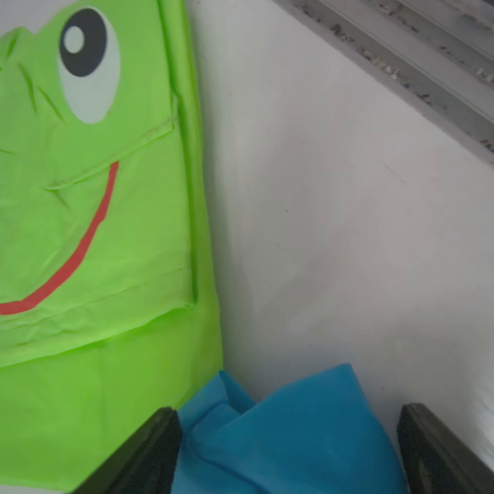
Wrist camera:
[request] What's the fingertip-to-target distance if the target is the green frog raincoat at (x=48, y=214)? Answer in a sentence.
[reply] Distance from the claw tips to the green frog raincoat at (x=48, y=214) is estimated at 13.9cm.
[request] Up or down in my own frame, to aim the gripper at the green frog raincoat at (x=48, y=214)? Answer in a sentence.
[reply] To aim directly at the green frog raincoat at (x=48, y=214), the end effector must shift, in its own frame, up.
